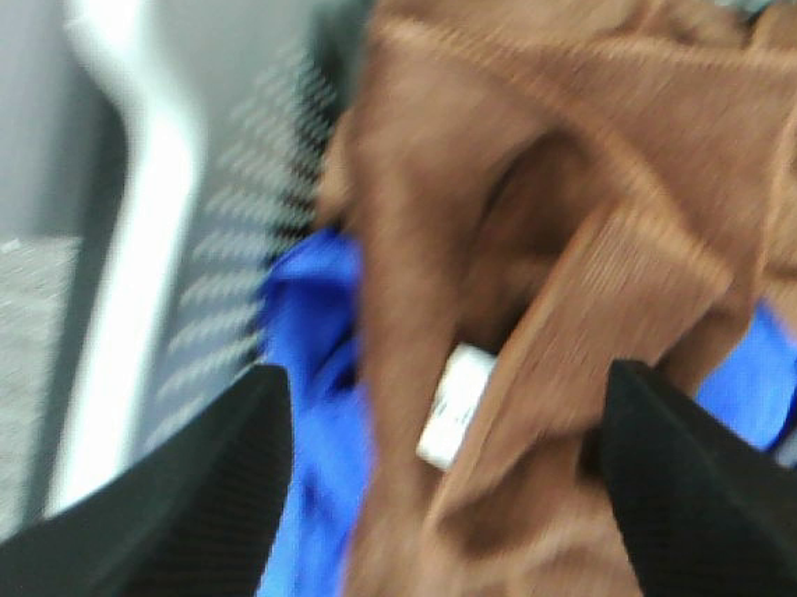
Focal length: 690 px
> up or down in the picture so the gripper points at the grey basket at <239, 207>
up
> In 3D, how far are the fingertips from the towel at <559, 165>?
about 10.3 centimetres
> By how much should the gripper move forward to bring its tips level with the blue cloth at <314, 332>?
about 8.9 centimetres
> How far must I push the gripper forward so the fingertips line up with the grey basket at <239, 207>?
about 6.4 centimetres
